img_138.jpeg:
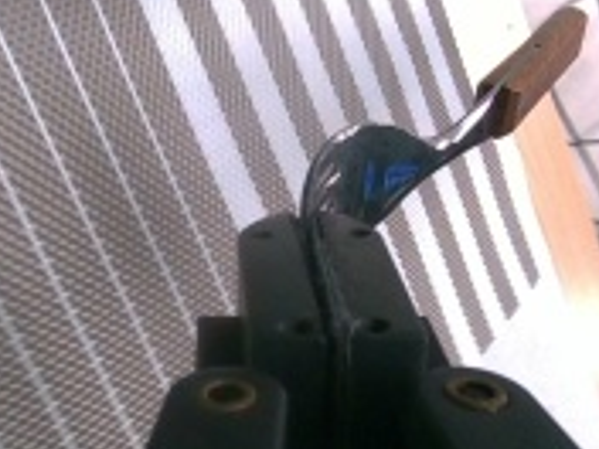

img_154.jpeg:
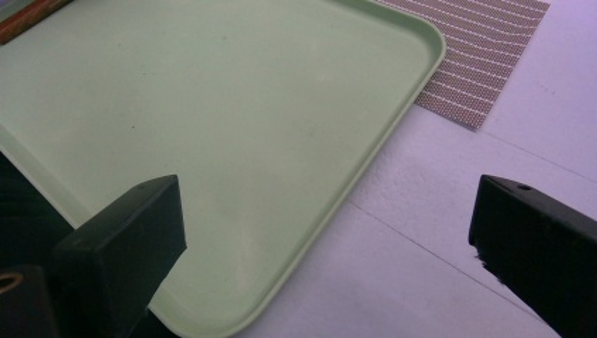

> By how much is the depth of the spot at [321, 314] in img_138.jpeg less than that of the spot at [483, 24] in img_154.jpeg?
15.7 cm
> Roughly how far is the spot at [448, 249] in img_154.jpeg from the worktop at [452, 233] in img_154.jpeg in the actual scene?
1.0 cm
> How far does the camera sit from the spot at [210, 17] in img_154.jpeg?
27.8 cm
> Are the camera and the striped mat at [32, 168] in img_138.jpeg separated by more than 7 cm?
Yes
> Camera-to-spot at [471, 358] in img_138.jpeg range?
25.3 cm
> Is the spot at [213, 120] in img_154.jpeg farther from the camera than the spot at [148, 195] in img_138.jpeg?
Yes
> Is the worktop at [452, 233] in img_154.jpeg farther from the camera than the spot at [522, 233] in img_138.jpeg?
No
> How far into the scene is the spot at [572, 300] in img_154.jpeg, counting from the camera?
6.5 cm
